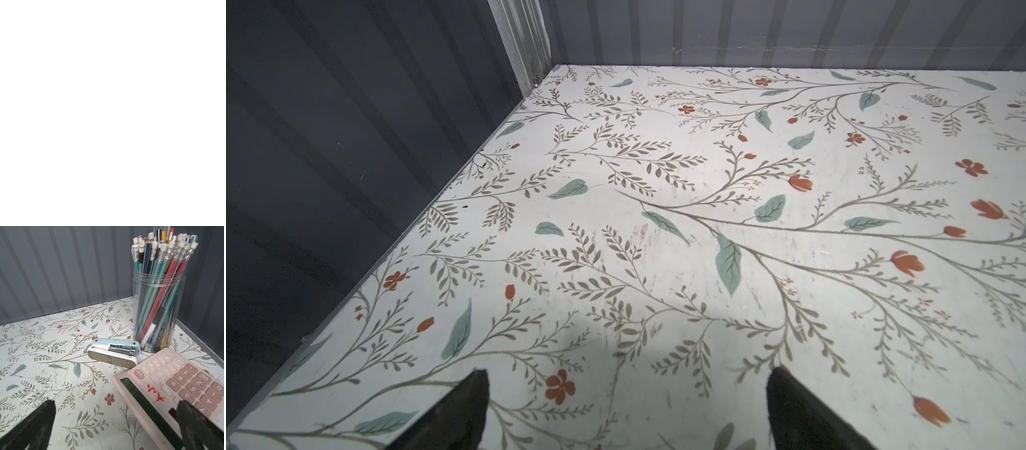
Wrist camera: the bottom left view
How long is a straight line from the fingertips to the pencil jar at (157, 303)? 0.161 meters
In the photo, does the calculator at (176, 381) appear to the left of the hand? No
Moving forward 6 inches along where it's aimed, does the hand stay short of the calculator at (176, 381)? No
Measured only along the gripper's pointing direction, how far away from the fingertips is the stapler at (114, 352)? 0.144 meters
